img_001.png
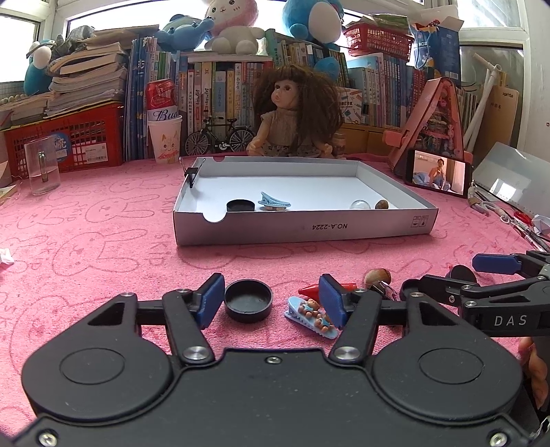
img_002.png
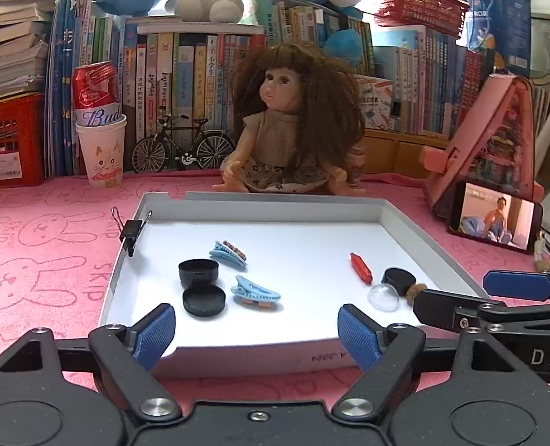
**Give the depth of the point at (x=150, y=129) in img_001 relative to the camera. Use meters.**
0.476 m

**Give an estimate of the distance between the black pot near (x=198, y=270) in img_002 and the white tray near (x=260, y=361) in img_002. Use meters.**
0.109 m

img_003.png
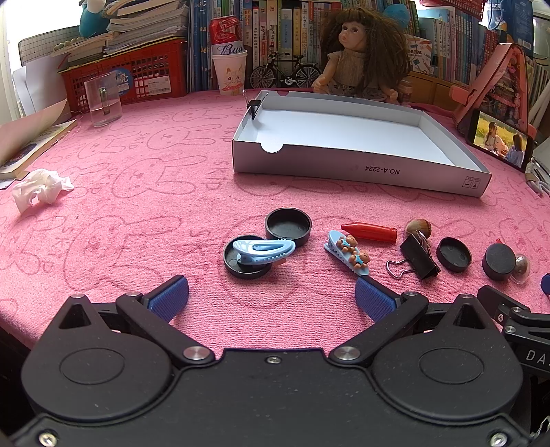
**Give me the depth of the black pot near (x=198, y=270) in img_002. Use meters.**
0.274 m

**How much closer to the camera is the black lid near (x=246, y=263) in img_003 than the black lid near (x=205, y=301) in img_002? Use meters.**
0.088 m

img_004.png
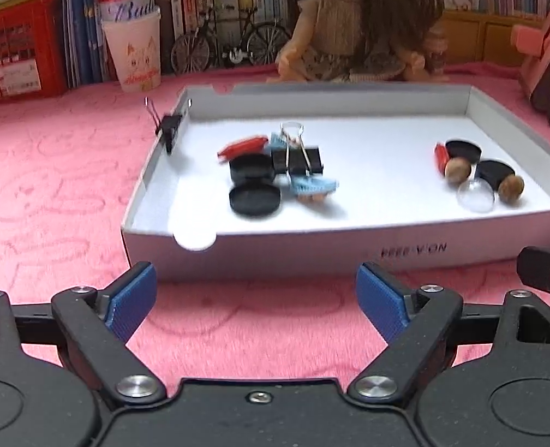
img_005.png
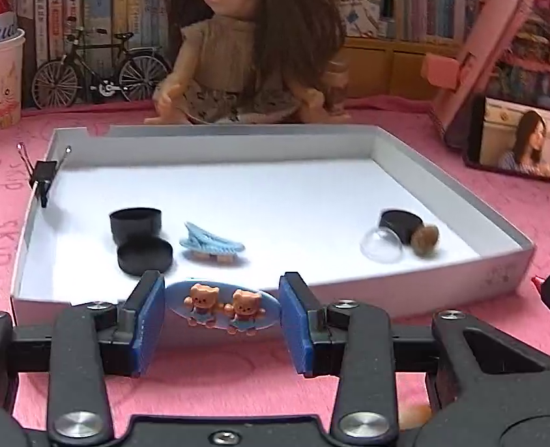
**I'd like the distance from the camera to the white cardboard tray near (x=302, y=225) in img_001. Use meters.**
0.243 m

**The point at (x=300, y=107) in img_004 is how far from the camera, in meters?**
0.386 m

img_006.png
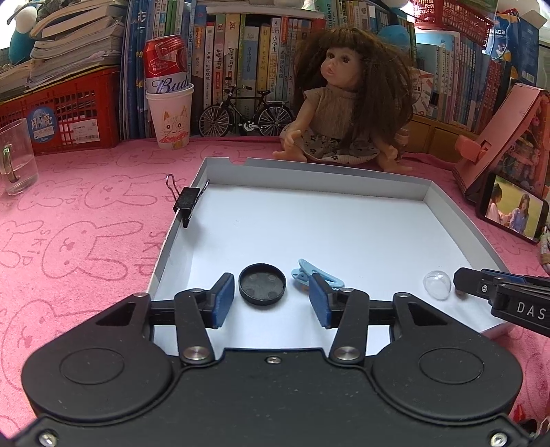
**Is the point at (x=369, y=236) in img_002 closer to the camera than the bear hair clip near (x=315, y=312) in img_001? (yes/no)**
no

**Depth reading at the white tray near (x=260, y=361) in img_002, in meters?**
0.191 m

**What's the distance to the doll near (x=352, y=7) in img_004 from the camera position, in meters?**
0.430 m

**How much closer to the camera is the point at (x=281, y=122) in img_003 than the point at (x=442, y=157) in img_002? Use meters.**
0.118 m

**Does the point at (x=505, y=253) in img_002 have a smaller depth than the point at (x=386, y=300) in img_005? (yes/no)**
no

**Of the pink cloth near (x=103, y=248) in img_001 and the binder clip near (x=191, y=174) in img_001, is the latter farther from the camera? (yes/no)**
yes

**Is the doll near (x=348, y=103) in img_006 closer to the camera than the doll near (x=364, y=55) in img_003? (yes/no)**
yes

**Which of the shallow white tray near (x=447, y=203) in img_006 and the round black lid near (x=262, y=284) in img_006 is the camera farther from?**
the shallow white tray

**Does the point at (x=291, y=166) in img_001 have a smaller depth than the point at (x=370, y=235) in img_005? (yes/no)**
no

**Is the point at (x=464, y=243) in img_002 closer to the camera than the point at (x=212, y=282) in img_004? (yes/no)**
no

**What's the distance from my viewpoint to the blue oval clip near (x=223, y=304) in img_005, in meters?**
0.146 m

